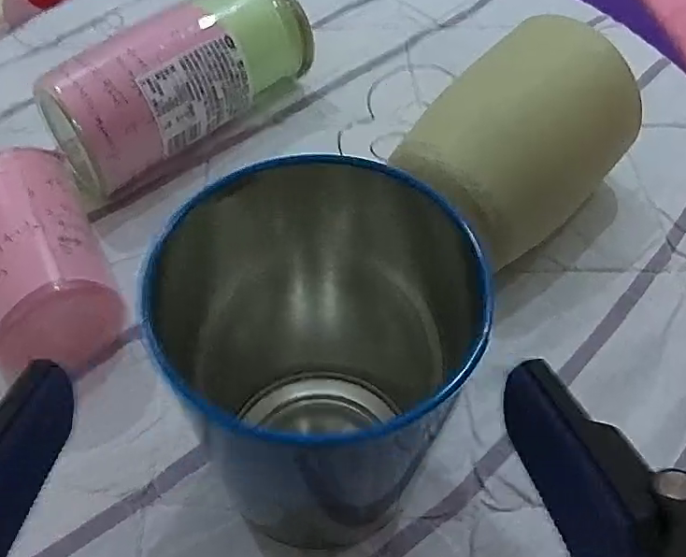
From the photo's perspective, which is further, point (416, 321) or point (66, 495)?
point (66, 495)

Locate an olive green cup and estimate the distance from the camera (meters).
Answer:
(521, 134), 0.195 meters

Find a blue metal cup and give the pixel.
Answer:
(317,329)

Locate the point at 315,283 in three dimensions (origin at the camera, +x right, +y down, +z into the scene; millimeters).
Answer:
(-7, 1, 142)

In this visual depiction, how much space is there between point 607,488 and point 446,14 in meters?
0.35

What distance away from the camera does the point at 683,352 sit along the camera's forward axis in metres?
0.20

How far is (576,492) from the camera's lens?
87 millimetres

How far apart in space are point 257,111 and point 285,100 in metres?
0.02

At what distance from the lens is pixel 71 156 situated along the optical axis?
23.4 cm

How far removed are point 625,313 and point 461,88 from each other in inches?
4.47

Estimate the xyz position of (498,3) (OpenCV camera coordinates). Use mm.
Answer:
(114, -189, 362)

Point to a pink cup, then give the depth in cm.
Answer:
(36, 265), 17.2 cm

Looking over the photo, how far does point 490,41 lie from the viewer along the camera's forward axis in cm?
33.4

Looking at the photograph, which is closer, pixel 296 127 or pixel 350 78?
pixel 296 127

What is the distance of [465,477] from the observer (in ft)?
0.61

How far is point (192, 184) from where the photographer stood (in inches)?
10.55

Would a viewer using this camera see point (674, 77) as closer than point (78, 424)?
No

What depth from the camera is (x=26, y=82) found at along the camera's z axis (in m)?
0.32

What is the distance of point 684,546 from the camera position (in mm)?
62

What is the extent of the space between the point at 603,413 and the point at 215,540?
0.14 meters
